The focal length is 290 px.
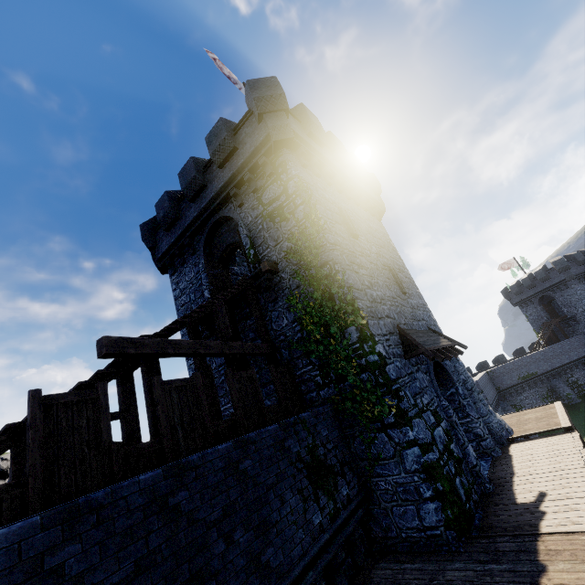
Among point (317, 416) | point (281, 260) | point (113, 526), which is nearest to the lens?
point (113, 526)

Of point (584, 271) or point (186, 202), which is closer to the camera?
point (186, 202)

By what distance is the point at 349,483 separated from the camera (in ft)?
26.6

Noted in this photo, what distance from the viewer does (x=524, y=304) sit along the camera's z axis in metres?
48.0

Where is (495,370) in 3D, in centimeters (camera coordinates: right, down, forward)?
(2612, 1004, 3756)

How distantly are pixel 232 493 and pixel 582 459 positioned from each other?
10876 millimetres

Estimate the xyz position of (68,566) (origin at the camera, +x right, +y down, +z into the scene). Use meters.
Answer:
(-2.55, 3.12, 3.33)

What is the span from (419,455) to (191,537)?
19.7 feet

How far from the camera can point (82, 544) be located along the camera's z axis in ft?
11.5

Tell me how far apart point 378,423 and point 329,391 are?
1.79m

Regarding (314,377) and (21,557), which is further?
(314,377)

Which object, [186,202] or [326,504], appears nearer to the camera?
[326,504]

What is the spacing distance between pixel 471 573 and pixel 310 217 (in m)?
10.2

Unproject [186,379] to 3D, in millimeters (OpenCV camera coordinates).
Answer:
(-2453, 2011, 6738)

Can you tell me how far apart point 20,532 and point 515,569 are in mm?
8207

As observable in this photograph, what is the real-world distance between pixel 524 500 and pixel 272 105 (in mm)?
15746

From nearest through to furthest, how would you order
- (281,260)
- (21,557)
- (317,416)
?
(21,557)
(317,416)
(281,260)

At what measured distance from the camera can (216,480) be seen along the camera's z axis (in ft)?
17.0

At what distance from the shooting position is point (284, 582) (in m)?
5.20

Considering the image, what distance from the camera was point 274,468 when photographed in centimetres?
632

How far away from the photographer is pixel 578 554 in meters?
5.49

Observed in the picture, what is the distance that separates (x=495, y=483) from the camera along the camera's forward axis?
968cm

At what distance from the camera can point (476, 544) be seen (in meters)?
6.82
